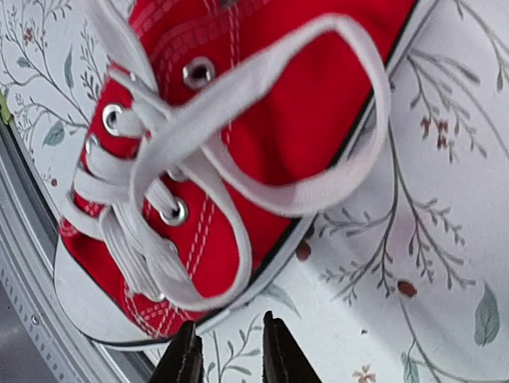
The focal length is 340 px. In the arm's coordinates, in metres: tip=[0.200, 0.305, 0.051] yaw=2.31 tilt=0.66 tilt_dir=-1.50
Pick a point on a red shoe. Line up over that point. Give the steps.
Red shoe: at (204, 108)
Going straight down, the gripper lands at: (286, 282)
Error right in the image ~ 0.001 m
Error up in the image ~ 0.064 m
Image right, in the arm's axes = (cos(yaw), sin(yaw)) = (cos(2.31), sin(2.31)) = (-0.674, 0.739)
Image up, in the arm's axes = (-sin(yaw), cos(yaw)) = (-0.739, -0.674)
Move = error right * image right + error up * image up = 0.001 * (-0.674, 0.739) + 0.064 * (-0.739, -0.674) = (-0.048, -0.042) m
Target = tip + move = (0.200, 0.305) + (-0.048, -0.042) = (0.152, 0.263) m
Length of the move = sqrt((-0.048)**2 + (-0.042)**2) = 0.064 m
Already lined up (within 0.02 m)? 0.064 >= 0.02, so no
